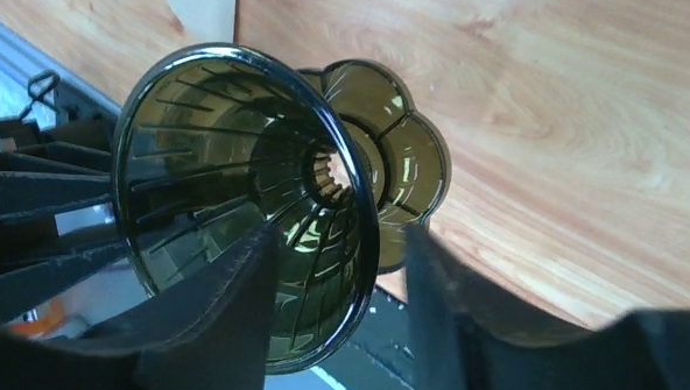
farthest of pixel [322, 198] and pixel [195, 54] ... Pixel [322, 198]
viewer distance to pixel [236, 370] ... 8.6 cm
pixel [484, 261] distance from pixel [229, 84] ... 22.1 cm
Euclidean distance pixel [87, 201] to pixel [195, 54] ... 7.4 cm
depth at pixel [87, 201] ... 17.9 cm
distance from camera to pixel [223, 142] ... 19.4 cm
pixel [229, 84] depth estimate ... 16.3 cm
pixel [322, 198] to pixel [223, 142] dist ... 4.8 cm
